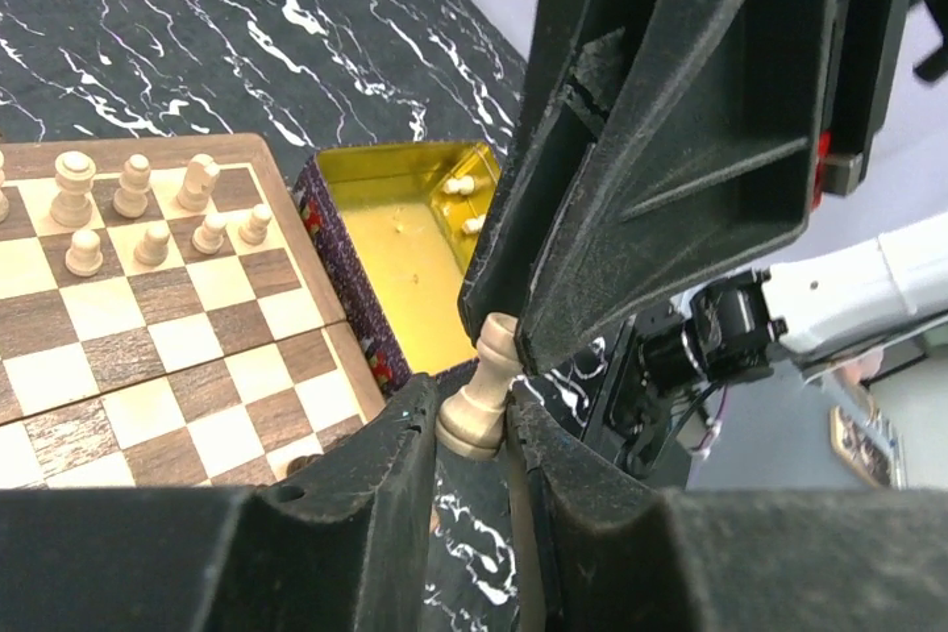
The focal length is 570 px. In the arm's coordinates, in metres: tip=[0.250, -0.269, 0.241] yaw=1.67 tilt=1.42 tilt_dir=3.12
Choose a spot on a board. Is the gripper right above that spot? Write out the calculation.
Board: at (129, 375)
Where the gripper would land: (469, 389)
Error right in the picture ~ -0.068 m
Error up in the picture ~ 0.056 m
Picture right, in the arm's axes = (cos(yaw), sin(yaw)) = (cos(1.67), sin(1.67)) = (-0.099, 0.995)
Picture up, in the arm's axes = (-sin(yaw), cos(yaw)) = (-0.995, -0.099)
Move = error right * picture right + error up * picture up = -0.068 * (-0.099, 0.995) + 0.056 * (-0.995, -0.099) = (-0.049, -0.073) m
Goal = tip + move = (0.250, -0.269) + (-0.049, -0.073) = (0.201, -0.342) m
Length of the move = sqrt((-0.049)**2 + (-0.073)**2) = 0.088 m
Lined up (within 0.02 m)? 0.088 >= 0.02, so no
